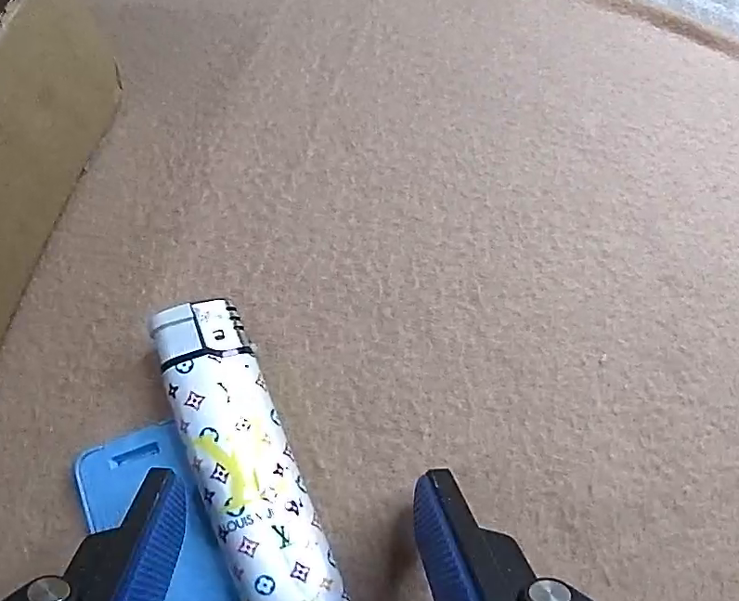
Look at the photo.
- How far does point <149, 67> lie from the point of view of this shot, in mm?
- 186 millimeters
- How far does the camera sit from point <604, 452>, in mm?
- 131 millimeters
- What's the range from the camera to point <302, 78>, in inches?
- 7.0 inches
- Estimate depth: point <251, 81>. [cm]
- 17.9 centimeters
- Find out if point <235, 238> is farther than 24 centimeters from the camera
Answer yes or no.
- no
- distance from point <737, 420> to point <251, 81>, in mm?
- 181 millimeters
